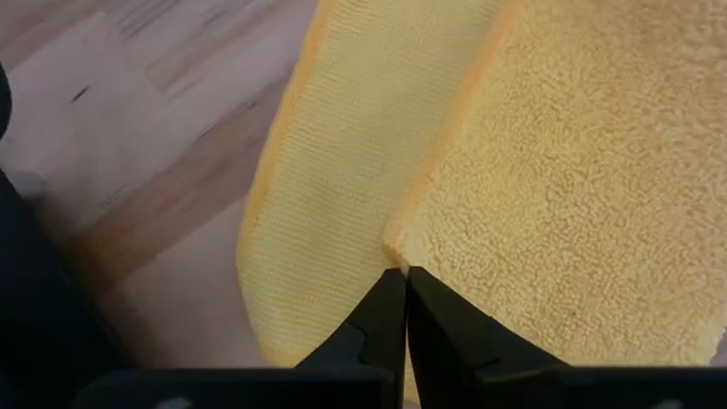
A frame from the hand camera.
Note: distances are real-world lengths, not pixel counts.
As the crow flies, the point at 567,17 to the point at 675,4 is 3.7 cm.
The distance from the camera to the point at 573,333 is 13.9 cm.
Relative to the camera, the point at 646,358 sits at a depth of 13.8 cm.
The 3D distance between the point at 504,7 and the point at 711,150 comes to 8.9 cm.
